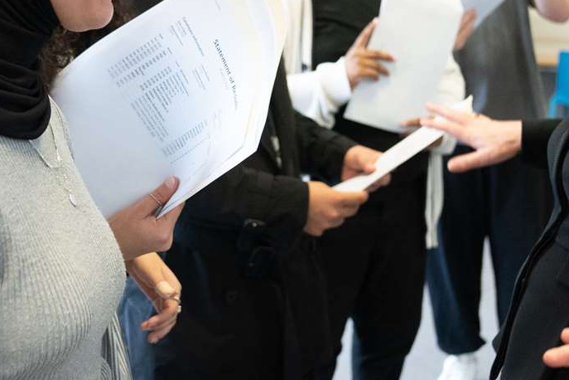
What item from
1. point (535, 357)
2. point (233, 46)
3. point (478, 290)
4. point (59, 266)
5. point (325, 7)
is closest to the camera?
point (59, 266)

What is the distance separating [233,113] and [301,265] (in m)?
0.75

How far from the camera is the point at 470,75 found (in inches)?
135

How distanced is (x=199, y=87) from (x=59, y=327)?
0.42 metres

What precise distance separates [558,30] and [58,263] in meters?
7.75

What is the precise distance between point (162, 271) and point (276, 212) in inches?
14.7

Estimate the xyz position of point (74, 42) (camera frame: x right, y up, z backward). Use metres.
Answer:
(-0.32, 0.22, -1.64)

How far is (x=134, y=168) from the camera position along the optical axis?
139 cm

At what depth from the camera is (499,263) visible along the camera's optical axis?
3553 mm

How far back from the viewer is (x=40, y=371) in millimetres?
1029

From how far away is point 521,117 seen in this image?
3.47 meters

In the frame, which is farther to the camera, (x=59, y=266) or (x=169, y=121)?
(x=169, y=121)

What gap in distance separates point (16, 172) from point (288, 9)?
184cm

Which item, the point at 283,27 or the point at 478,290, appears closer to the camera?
the point at 283,27

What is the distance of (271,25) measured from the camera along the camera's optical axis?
1.34 m

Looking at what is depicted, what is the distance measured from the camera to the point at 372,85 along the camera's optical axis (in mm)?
2757

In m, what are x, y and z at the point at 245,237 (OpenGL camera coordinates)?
(-0.07, -0.08, -1.90)

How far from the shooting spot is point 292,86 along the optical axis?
2757mm

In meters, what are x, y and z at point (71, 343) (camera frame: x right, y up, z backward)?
(-0.20, -0.14, -1.03)

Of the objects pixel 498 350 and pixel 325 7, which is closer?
pixel 498 350

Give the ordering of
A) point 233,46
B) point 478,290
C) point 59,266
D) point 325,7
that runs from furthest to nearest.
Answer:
1. point 478,290
2. point 325,7
3. point 233,46
4. point 59,266

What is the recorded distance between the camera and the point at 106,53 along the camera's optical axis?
4.44 ft

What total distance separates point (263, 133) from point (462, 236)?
1764mm
